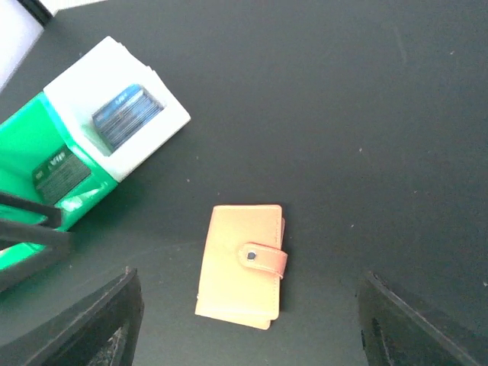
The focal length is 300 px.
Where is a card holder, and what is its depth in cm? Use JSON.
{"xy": [245, 259], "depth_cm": 27.7}
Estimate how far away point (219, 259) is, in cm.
28.8
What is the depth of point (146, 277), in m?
0.325
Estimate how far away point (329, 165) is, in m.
0.317
